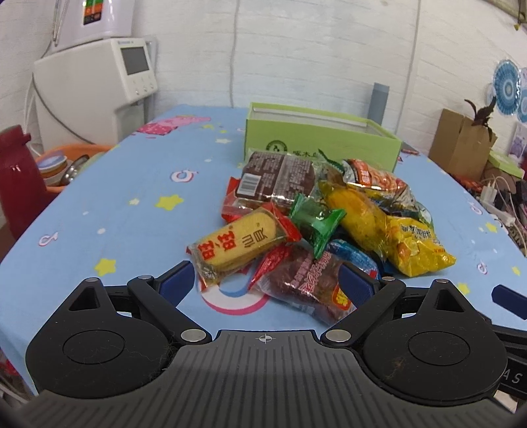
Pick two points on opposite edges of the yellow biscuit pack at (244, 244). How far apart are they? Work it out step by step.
Physical size ≈ 4.1 cm
Opposite edges: (232, 222), (252, 259)
Size in the image = √((252 − 232)² + (259 − 222)²) = 42 px
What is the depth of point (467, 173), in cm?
81.7
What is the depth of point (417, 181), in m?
0.486
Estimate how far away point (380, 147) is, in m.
0.399
